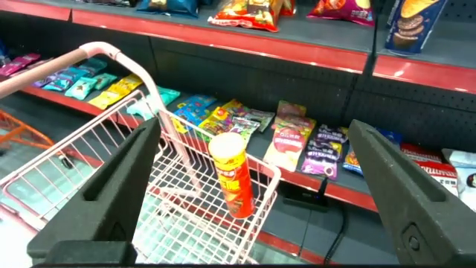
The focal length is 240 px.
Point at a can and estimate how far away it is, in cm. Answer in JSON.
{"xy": [232, 175], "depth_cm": 46.4}
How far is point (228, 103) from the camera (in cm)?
101.2
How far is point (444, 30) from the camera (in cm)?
56.4
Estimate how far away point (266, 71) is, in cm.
91.3
